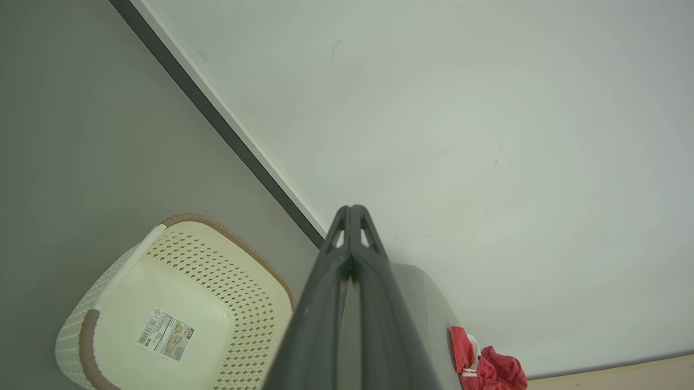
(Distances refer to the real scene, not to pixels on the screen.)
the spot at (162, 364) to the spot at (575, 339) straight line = 151.1 centimeters
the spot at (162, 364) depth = 39.8 centimeters
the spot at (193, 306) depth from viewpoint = 47.2 centimeters
